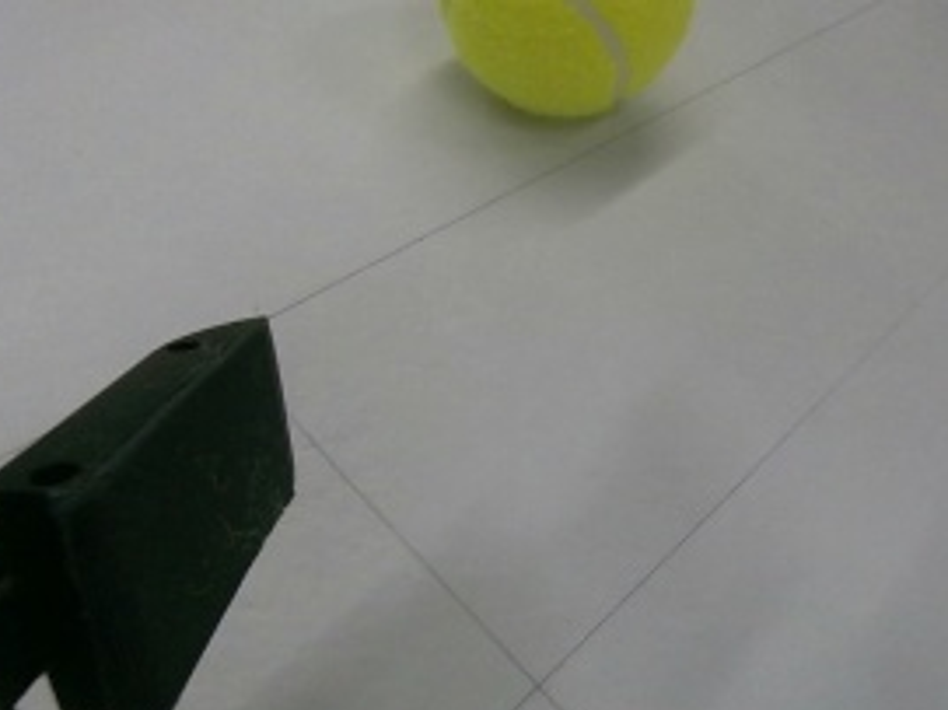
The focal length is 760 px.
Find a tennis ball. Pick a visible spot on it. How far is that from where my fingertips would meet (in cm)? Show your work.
Where the fingertips would meet: pixel (610, 387), depth ≈ 10.8 cm
Tennis ball: pixel (564, 57), depth ≈ 17.9 cm
Ahead = object depth - fingertip depth = 17.9 - 10.8 = 7.1 cm
Right of the fingertips ≈ -0.8 cm
Down from the fingertips ≈ -8.1 cm
Straight-line distance = √(ahead² + right² + down²) = √(7.1² + (-0.8)² + (-8.1)²) = 10.8 cm
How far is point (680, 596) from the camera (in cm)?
14.1
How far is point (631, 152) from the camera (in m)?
0.213
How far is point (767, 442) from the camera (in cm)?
16.6
